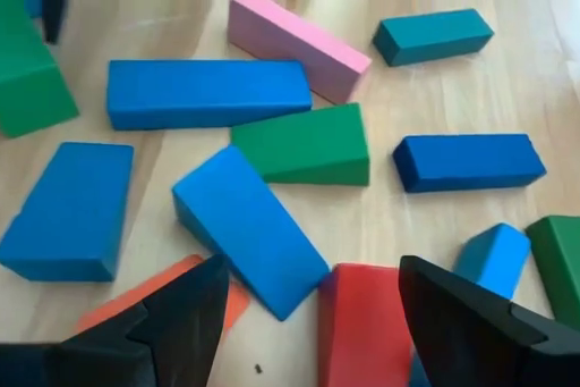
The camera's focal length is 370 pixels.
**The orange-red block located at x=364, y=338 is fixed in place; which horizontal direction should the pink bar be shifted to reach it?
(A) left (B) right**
B

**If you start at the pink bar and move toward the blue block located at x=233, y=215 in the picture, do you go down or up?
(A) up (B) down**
B

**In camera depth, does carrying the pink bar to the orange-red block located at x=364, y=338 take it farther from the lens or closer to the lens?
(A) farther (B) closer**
B

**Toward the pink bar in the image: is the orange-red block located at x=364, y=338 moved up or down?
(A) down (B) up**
B

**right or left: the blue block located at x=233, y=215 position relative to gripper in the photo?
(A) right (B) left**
B

